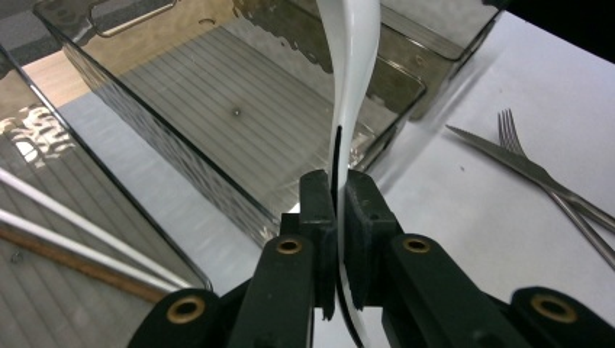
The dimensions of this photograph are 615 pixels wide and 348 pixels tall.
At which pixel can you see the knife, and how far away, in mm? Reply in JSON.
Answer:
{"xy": [522, 168], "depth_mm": 285}

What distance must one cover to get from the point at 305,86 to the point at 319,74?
0.023 metres

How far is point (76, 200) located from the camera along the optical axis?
233 millimetres

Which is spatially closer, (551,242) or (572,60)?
(551,242)

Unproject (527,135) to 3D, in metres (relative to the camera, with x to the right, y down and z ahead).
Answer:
(0.223, -0.040, 0.317)

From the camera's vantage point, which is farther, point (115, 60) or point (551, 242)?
point (115, 60)

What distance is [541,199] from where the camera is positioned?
0.280m

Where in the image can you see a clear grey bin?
[218,123]

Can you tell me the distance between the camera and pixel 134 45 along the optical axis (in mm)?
306

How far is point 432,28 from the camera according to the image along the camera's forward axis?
0.383m

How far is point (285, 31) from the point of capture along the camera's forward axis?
0.292 m

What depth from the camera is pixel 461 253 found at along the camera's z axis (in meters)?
0.246

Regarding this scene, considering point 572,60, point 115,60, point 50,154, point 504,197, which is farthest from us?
point 572,60

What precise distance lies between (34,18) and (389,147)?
295mm

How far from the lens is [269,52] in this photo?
0.327 meters

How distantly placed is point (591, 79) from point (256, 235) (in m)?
0.431

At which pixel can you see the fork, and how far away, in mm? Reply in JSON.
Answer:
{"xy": [511, 125], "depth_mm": 309}

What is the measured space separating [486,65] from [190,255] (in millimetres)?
375

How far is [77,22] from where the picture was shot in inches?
10.16

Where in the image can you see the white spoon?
(356, 87)

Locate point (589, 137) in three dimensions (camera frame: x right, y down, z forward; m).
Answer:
(0.293, -0.039, 0.324)
